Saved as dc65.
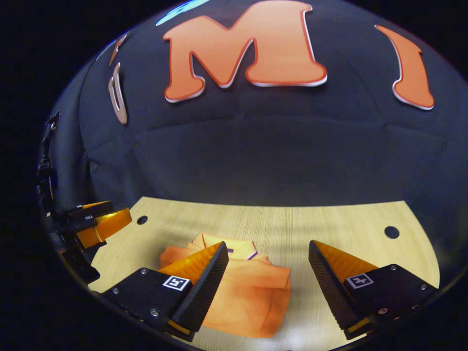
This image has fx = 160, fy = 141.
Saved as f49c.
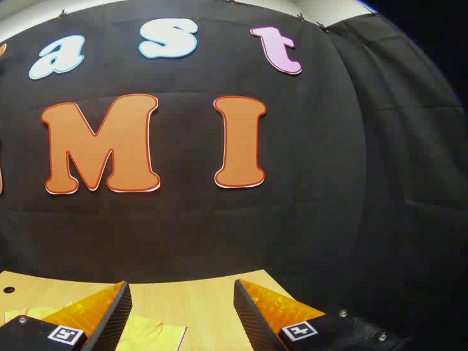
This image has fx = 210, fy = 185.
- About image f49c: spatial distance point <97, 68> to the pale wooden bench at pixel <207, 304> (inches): 33.4
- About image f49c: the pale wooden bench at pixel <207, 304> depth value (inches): 18.6
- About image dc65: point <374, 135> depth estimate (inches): 8.7
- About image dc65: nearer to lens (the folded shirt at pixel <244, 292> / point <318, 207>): folded shirt at pixel <244, 292>
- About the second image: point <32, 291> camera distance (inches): 11.6
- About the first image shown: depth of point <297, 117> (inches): 10.5
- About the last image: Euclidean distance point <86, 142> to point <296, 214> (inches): 27.9
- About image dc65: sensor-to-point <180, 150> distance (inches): 16.7
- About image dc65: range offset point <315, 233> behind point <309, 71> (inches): 6.3
